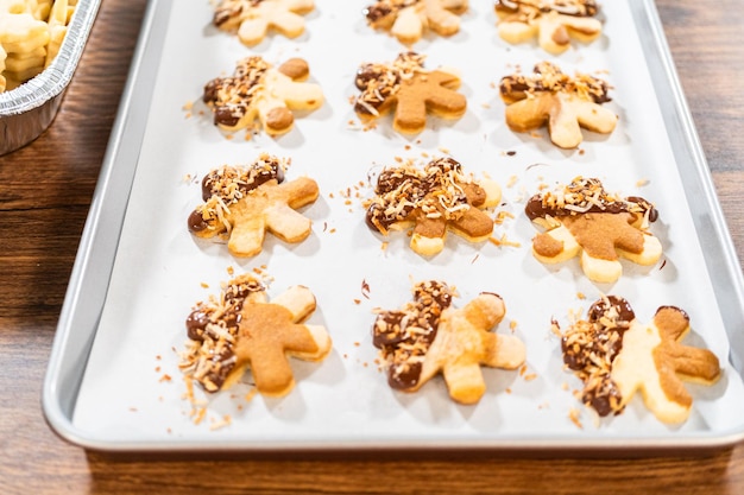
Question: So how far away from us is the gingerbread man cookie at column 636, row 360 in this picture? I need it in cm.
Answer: 61.7 cm.

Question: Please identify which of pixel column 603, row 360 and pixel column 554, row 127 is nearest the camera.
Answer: Pixel column 603, row 360.

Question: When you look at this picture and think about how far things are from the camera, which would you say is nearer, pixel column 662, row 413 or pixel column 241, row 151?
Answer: Pixel column 662, row 413.

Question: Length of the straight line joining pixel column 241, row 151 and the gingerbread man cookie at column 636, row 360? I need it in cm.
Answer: 24.2 cm.

